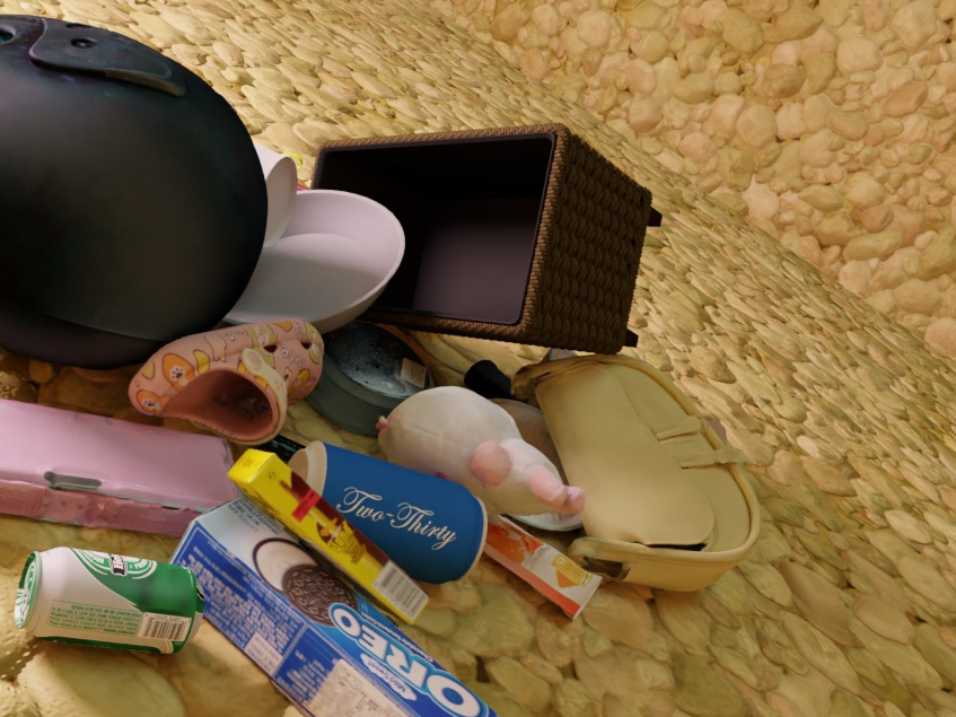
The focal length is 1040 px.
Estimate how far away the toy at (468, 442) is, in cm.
85.1
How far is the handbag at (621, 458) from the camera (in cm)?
95.4
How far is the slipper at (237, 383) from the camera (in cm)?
79.5
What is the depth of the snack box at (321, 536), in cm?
68.5
